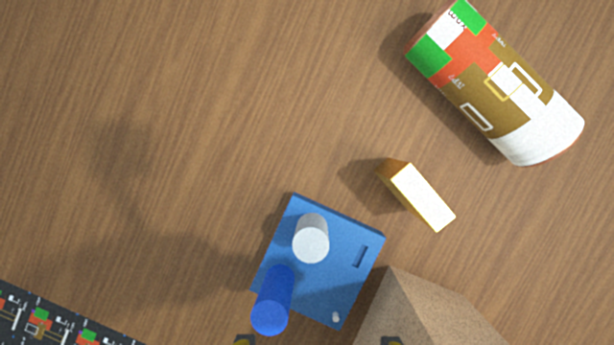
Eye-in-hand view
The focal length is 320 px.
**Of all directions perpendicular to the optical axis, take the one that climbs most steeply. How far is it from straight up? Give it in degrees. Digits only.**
84

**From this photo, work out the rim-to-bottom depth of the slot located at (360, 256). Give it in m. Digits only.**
0.004

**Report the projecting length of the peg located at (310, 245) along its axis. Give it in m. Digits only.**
0.045

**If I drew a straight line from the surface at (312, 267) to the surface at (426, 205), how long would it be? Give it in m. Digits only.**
0.112

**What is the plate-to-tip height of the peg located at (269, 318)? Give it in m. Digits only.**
0.061

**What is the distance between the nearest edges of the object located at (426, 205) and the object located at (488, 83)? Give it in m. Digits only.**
0.062

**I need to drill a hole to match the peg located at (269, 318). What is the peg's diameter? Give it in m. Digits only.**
0.025

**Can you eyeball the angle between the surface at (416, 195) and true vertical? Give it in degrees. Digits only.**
90

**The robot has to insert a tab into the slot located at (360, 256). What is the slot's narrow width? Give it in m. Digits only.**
0.006

